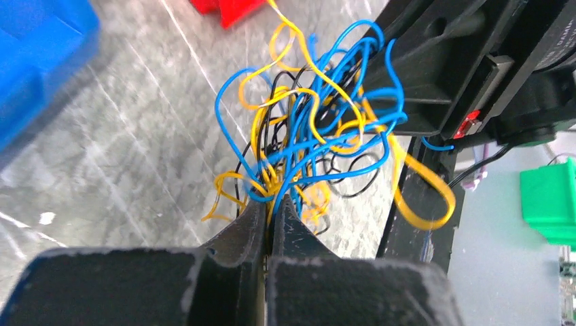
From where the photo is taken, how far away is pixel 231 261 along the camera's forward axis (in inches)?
2.67

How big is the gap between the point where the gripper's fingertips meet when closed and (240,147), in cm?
10.5

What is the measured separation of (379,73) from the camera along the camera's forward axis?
0.141 metres

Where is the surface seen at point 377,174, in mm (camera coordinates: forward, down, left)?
(329, 10, -101)

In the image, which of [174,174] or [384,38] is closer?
[384,38]

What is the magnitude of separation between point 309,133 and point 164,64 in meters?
0.147

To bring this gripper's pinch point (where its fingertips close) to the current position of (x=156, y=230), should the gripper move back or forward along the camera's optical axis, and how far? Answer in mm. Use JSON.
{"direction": "forward", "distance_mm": 47}

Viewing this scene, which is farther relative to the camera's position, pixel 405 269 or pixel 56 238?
pixel 56 238

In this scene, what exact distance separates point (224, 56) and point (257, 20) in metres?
0.061

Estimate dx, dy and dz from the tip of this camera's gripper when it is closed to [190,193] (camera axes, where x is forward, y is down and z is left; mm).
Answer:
(65, 4, 65)

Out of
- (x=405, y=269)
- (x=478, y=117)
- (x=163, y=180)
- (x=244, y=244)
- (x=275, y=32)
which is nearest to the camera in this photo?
(x=405, y=269)

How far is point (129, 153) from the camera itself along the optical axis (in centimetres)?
19.6

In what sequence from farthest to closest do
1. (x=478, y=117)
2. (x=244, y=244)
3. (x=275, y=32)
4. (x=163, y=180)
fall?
(x=275, y=32) > (x=163, y=180) > (x=478, y=117) > (x=244, y=244)

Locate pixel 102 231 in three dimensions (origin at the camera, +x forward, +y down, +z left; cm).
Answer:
(17.9, 4.1, 11.4)

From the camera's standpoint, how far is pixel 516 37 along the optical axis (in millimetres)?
131

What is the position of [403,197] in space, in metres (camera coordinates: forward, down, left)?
(0.354, 0.040, -0.141)

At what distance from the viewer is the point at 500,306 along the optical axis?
1.407ft

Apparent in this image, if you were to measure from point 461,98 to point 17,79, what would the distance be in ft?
0.694

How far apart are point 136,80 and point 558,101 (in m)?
0.396

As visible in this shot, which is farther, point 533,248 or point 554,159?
point 554,159

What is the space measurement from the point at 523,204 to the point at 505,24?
569mm

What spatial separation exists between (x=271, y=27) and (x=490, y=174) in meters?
0.446

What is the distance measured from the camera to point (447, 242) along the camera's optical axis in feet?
1.249

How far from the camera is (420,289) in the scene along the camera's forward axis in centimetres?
3.1

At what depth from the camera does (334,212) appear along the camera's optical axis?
288mm

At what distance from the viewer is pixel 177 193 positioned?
0.685 feet

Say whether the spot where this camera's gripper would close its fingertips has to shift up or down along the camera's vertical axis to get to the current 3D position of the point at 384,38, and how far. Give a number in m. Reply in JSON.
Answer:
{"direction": "up", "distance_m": 0.080}
